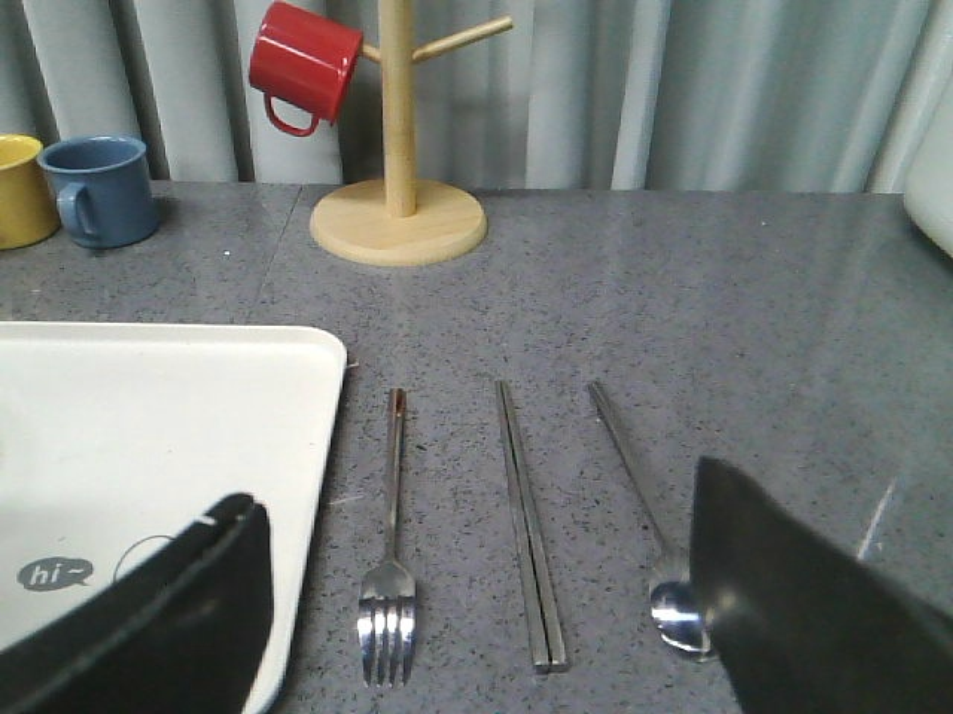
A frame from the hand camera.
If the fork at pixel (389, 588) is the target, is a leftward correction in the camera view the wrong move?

No.

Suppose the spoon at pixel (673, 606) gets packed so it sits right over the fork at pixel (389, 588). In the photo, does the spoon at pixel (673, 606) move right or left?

Left.

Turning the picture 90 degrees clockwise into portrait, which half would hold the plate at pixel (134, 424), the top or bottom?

Top.

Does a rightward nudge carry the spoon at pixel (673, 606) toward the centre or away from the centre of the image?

Away from the centre.

